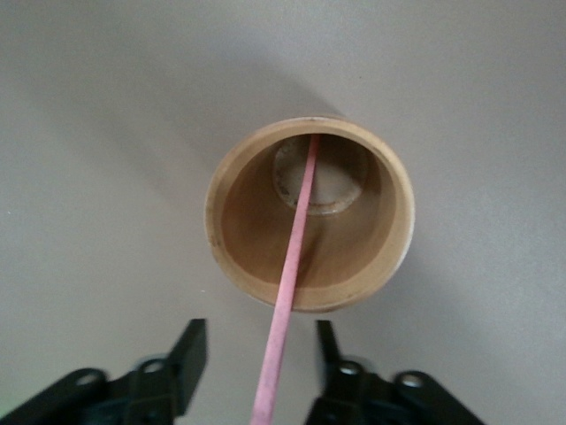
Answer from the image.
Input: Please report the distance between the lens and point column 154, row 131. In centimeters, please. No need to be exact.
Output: approx. 26 centimetres
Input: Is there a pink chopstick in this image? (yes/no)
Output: yes
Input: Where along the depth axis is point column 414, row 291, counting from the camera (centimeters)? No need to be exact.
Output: approx. 27 centimetres
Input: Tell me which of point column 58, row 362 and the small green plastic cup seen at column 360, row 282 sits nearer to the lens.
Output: no small green plastic cup in this image
